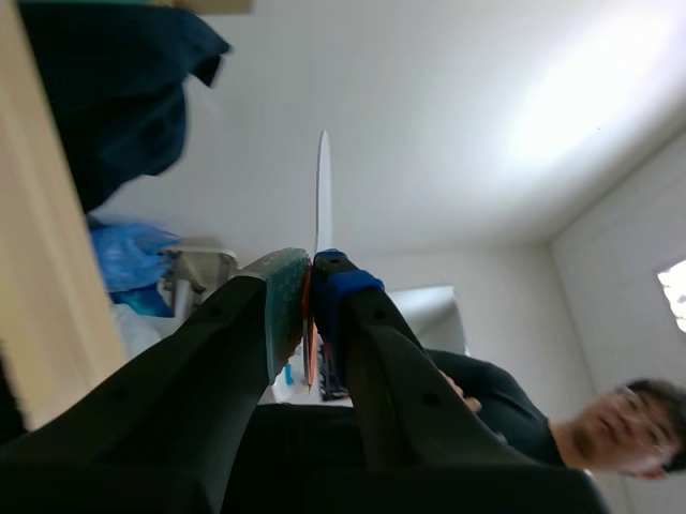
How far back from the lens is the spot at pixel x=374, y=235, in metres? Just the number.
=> 2.125
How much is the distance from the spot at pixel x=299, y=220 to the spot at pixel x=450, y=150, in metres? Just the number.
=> 0.740
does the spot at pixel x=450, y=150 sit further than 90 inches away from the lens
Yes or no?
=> no
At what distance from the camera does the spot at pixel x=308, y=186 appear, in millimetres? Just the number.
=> 1646
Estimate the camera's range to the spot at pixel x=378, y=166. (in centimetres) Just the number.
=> 156.5
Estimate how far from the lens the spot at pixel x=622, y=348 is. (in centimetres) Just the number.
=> 198.9
